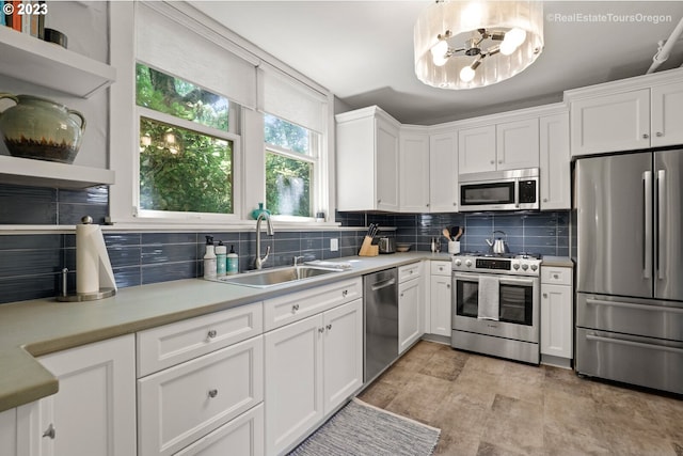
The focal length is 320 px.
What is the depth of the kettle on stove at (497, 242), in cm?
339.3
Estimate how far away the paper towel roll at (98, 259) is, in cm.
132.5
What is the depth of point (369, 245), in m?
3.381
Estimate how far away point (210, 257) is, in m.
1.917
